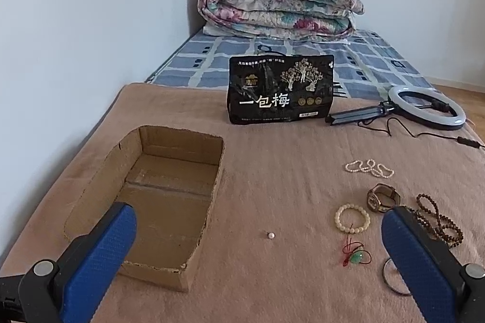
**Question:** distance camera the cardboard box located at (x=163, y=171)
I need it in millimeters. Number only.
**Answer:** 488

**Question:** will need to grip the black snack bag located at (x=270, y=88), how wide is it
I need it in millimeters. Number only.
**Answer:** 147

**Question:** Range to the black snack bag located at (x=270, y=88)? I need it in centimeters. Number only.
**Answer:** 63.1

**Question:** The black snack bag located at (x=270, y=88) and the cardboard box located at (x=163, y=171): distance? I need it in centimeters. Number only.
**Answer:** 28.4

